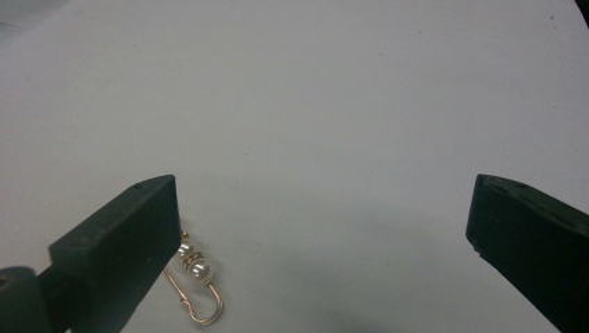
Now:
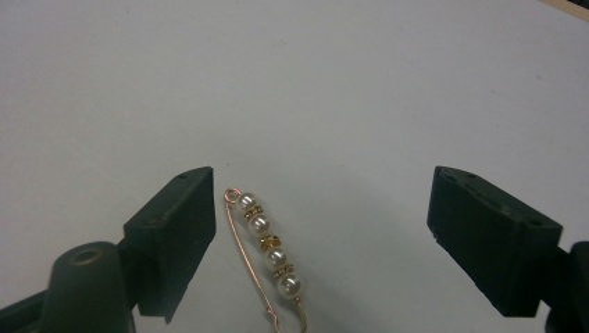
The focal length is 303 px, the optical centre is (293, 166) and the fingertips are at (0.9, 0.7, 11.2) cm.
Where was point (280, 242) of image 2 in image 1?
[190, 237]
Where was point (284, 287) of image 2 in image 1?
[193, 275]
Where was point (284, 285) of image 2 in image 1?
[192, 272]
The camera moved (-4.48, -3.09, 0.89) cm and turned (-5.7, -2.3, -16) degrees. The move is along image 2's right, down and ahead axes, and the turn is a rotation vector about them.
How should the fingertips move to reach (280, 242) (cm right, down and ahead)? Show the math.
Same point in image 1: (190, 237)
Lens distortion: small
Corrected for the turn = (190, 237) rotated by (5.7, 2.3, 16) degrees = (194, 177)
Parallax in x = 194 - 280 = -86 px
Pixels from centre = 194 - 293 = -99 px
Depth = (focal length × move right - pixels from centre × move ahead) / parallax = (303 × (-4.48) - (-99) × 0.89) / (-86) = (-1357.44 - (-88.11)) / (-86) = -1269.33 / (-86) = 14.8 cm
Right of the camera = (x - centre x) × depth / focal length = (280 - 293) × 14.8 / 303 = -0.6 cm
Down from the camera = (y - centre y) × depth / focal length = (242 - 166) × 14.8 / 303 = 3.7 cm
Offset = (right, down, depth) - fingertips = (-0.6, 3.7, 14.8) - (0.9, 0.7, 11.2) = (-1.5, 3.0, 3.6) cm
Between the fingers? no
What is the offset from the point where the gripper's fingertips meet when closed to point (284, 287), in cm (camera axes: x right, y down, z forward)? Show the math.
Same point in image 1: (193, 275)
Lens distortion: small
Corrected for the turn = (193, 275) rotated by (5.7, 2.3, 16) degrees = (188, 213)
Parallax in x = 188 - 284 = -96 px
Pixels from centre = 188 - 293 = -105 px
Depth = (focal length × move right - pixels from centre × move ahead) / parallax = (303 × (-4.48) - (-105) × 0.89) / (-96) = (-1357.44 - (-93.45)) / (-96) = -1263.99 / (-96) = 13.2 cm
Right of the camera = (x - centre x) × depth / focal length = (284 - 293) × 13.2 / 303 = -0.4 cm
Down from the camera = (y - centre y) × depth / focal length = (287 - 166) × 13.2 / 303 = 5.3 cm
Offset = (right, down, depth) - fingertips = (-0.4, 5.3, 13.2) - (0.9, 0.7, 11.2) = (-1.3, 4.6, 2.0) cm
Between the fingers? no
